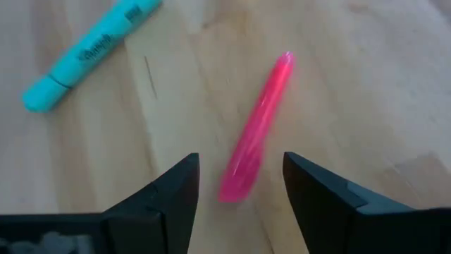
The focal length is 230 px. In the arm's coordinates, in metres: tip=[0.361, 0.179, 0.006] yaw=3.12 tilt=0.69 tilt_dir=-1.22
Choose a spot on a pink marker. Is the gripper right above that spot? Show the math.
Pink marker: at (255, 130)
Spot straight below the gripper: (251, 167)
Gap right in the picture: about 0.003 m
Gap up in the picture: about 0.019 m
Picture right, in the arm's axes = (cos(yaw), sin(yaw)) = (cos(3.12), sin(3.12)) = (-1.000, 0.022)
Picture up, in the arm's axes = (-sin(yaw), cos(yaw)) = (-0.022, -1.000)
Move = gap right * picture right + gap up * picture up = 0.003 * (-1.000, 0.022) + 0.019 * (-0.022, -1.000) = (-0.003, -0.019) m
Target = tip + move = (0.361, 0.179) + (-0.003, -0.019) = (0.358, 0.160) m
Length of the move = sqrt((-0.003)^2 + (-0.019)^2) = 0.019 m
Lined up (within 0.02 m)? 0.019 < 0.02, so yes
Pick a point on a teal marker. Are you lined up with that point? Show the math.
Teal marker: at (88, 52)
Spot straight below the gripper: (251, 167)
Gap right in the picture: about -0.109 m
Gap up in the picture: about 0.079 m
Picture right, in the arm's axes = (cos(yaw), sin(yaw)) = (cos(3.12), sin(3.12)) = (-1.000, 0.022)
Picture up, in the arm's axes = (-sin(yaw), cos(yaw)) = (-0.022, -1.000)
Move = gap right * picture right + gap up * picture up = -0.109 * (-1.000, 0.022) + 0.079 * (-0.022, -1.000) = (0.107, -0.081) m
Target = tip + move = (0.361, 0.179) + (0.107, -0.081) = (0.468, 0.098) m
Length of the move = sqrt(0.107^2 + (-0.081)^2) = 0.134 m
Lined up (within 0.02 m)? 0.134 >= 0.02, so no
